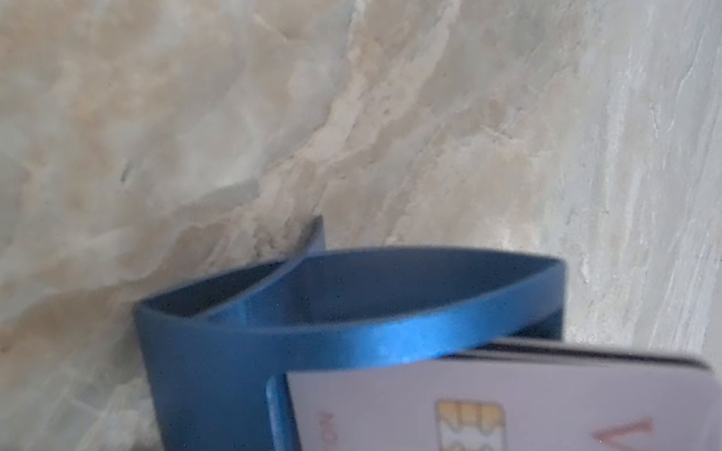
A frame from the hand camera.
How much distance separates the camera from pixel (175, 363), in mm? 74 millimeters
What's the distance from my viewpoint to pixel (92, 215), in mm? 68 millimeters
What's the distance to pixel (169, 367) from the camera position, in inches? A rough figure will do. 3 inches
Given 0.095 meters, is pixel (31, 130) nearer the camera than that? Yes
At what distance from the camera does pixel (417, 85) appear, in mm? 130 millimeters
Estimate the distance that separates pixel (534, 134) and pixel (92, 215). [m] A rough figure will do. 0.15 meters
